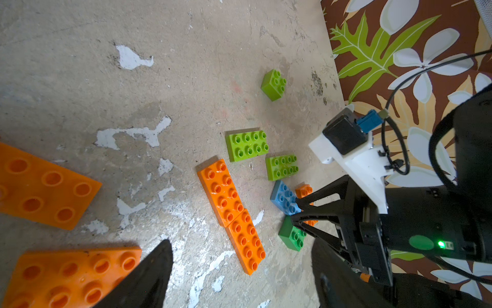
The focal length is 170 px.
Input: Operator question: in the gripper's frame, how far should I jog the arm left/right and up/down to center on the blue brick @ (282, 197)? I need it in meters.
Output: right: 0.058, then down: 0.083
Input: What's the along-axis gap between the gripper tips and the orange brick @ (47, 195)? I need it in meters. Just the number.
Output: 0.022
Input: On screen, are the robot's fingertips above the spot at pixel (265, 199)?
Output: No
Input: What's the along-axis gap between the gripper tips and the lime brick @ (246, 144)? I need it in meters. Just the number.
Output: 0.142
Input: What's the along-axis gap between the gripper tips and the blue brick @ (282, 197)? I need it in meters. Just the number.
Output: 0.136
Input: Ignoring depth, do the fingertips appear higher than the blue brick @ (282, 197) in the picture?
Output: No
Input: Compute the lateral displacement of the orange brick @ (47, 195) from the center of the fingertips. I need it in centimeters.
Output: left: 12.2
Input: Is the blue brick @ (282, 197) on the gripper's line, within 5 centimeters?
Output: No
